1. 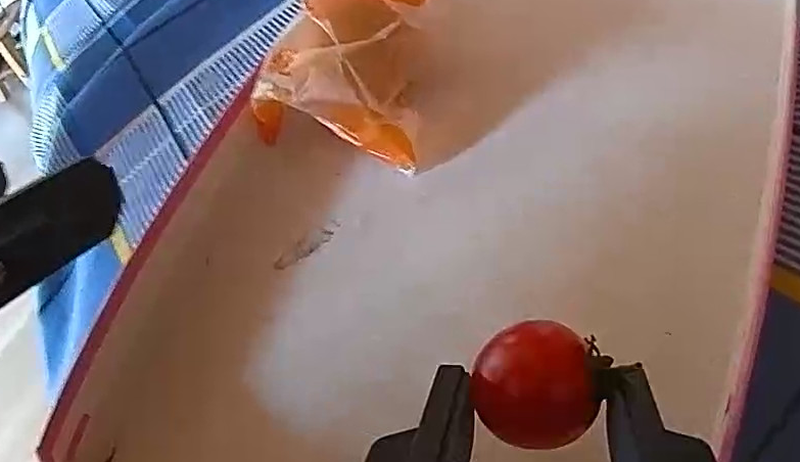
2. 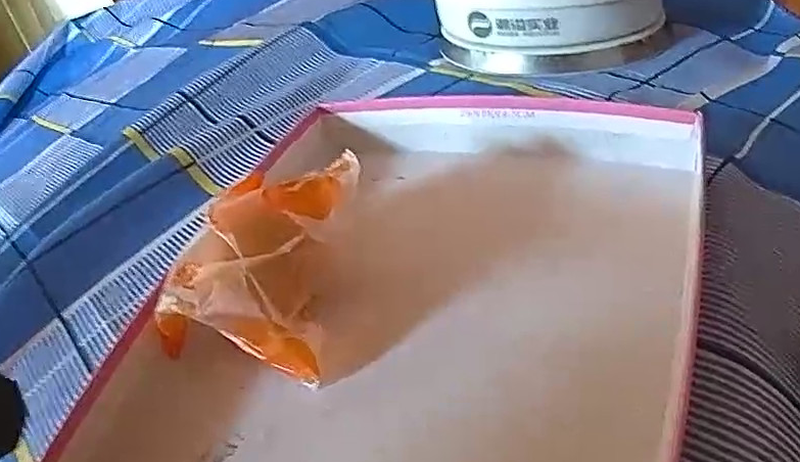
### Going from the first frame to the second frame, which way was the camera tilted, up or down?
up

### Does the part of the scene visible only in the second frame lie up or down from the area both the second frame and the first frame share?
up

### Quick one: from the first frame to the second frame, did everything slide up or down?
down

